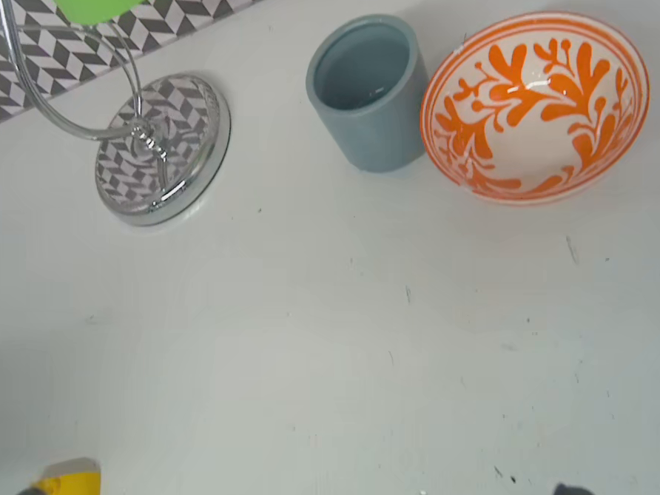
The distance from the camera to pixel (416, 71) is 30.9 cm.
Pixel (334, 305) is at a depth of 33.6 cm.
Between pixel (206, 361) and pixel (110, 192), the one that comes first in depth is pixel (206, 361).
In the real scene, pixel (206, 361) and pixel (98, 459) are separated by 10.8 cm, point to point.
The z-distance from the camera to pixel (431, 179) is 34.4 cm.
